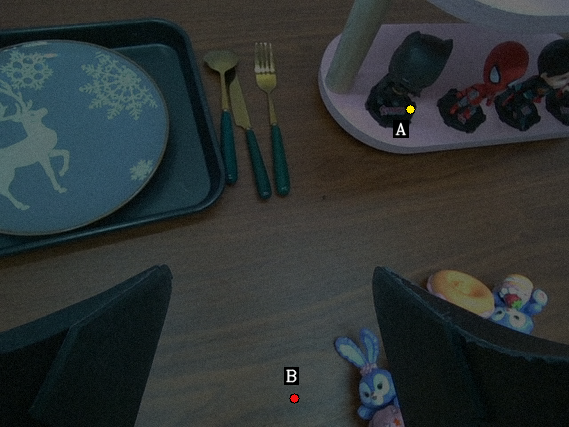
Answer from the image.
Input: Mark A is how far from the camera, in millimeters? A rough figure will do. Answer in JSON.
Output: {"value_mm": 387}
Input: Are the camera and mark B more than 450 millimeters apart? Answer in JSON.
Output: {"value": false}
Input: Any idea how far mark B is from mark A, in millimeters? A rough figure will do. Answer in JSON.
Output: {"value_mm": 319}
